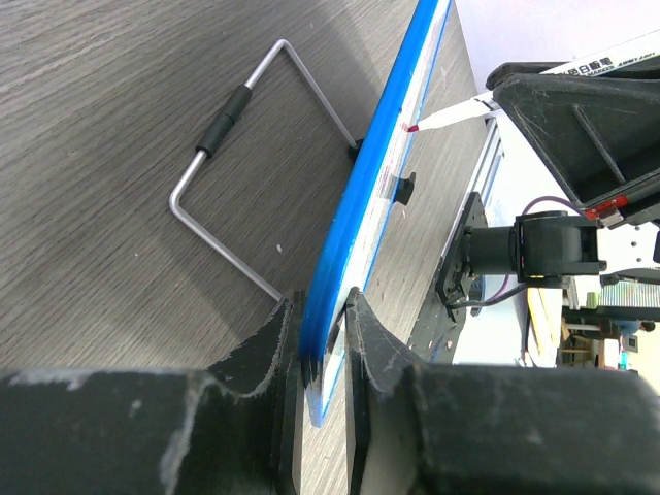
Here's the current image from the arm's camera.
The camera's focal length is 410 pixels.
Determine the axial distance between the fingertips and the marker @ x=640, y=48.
About 10.4 centimeters
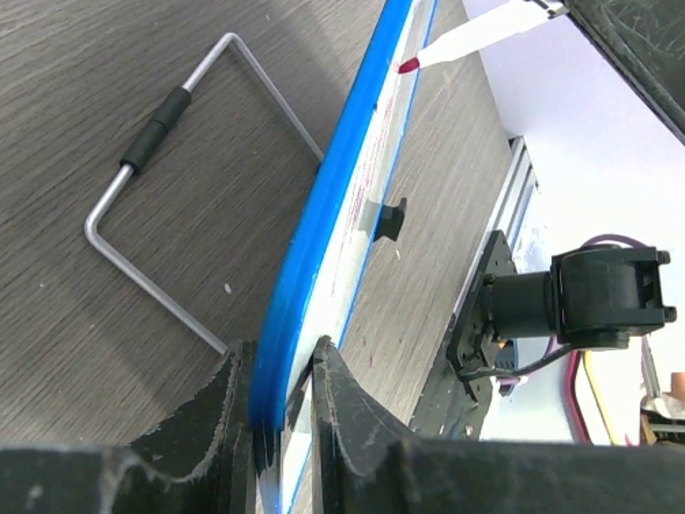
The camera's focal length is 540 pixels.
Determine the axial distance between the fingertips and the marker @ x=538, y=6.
About 7.4 centimeters
